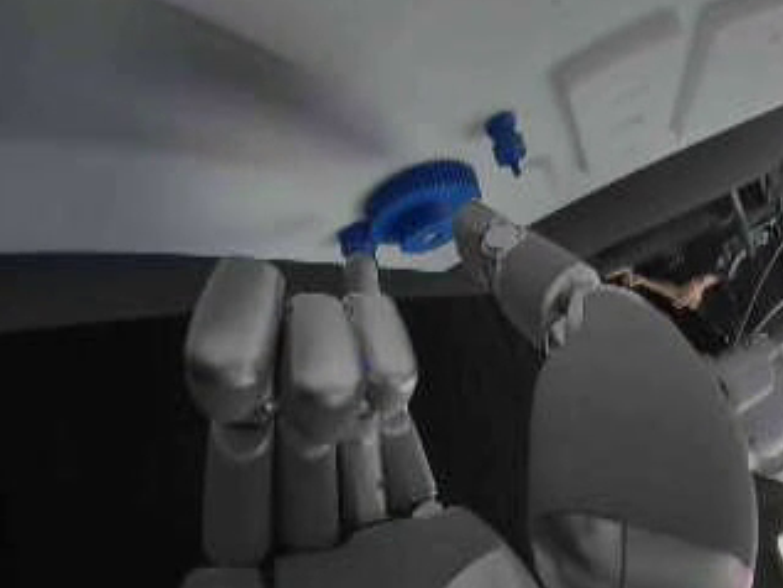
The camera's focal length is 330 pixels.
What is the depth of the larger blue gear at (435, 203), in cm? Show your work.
Real size ≈ 5.6 cm
Edge pixels: (368, 226), (478, 189)
Size in the image = √((478 − 368)² + (226 − 189)²) = 116 px
Depth = focal length × real size / size in the image = 330 × 5.6 / 116 = 15.9 cm
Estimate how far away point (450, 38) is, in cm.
8.6
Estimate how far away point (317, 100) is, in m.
0.092
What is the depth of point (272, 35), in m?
0.065
